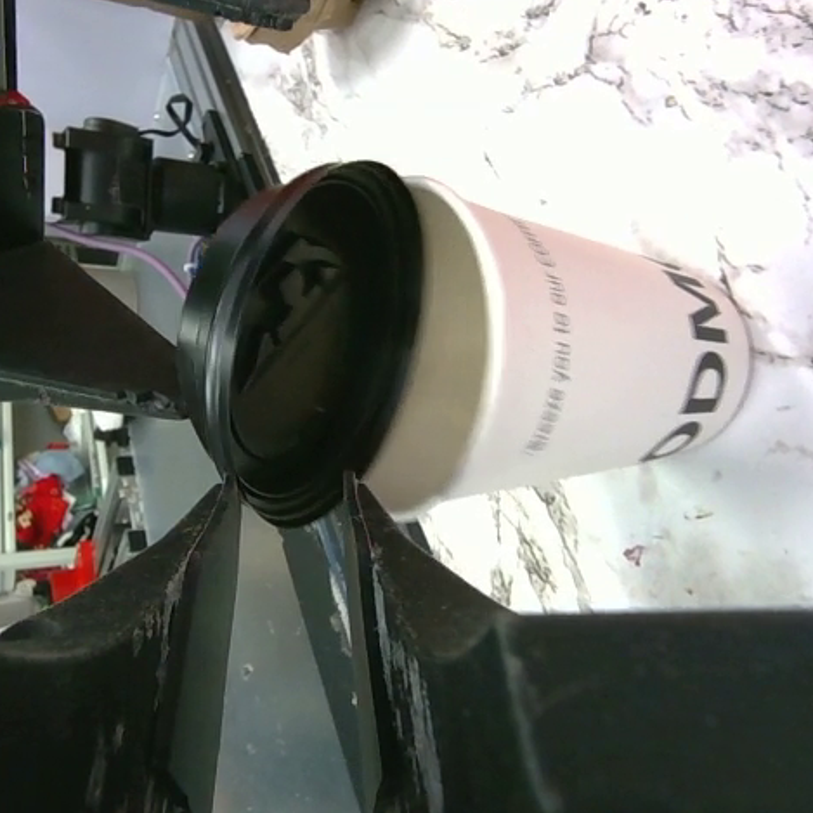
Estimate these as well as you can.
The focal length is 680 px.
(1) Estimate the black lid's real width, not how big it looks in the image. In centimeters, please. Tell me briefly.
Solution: Measured across, the black lid comes to 5.0 cm.
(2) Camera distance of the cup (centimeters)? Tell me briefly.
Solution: Seen from the camera, the cup lies at a depth of 15.3 cm.
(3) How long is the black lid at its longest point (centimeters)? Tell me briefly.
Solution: The true length of the black lid, not its pixel size, is 7.7 cm.
